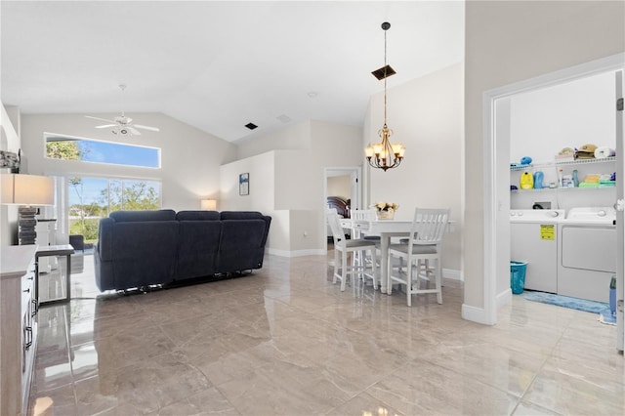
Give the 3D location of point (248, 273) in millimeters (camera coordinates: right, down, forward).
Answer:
(-1019, 1051, 4742)

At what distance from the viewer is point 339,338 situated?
7.63 ft

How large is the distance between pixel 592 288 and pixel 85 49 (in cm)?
714

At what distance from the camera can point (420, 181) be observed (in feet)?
16.0

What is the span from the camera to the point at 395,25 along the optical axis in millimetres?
3920

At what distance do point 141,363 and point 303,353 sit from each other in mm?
1072

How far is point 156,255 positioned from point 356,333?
2.58 meters

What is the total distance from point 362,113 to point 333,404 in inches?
241

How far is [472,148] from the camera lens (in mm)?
2725

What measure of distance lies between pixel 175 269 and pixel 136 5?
3.24m

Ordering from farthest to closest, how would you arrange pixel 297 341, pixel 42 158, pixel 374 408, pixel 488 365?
pixel 42 158
pixel 297 341
pixel 488 365
pixel 374 408

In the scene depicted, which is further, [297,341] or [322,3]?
[322,3]

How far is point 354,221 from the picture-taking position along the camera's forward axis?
3.81 metres

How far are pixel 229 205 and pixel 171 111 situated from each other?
2989 millimetres

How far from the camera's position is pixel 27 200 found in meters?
2.71

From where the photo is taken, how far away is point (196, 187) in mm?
8914

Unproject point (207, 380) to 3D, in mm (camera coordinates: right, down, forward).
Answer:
(-623, 1022, 1765)

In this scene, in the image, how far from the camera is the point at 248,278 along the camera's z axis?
442cm

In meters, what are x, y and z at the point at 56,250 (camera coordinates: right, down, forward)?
(-2.78, 0.46, 3.23)

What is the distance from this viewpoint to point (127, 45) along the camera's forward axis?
4.39 m

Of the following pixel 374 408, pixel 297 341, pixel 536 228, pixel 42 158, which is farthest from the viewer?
pixel 42 158

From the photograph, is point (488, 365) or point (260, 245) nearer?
point (488, 365)

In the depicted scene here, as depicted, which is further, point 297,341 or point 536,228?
point 536,228
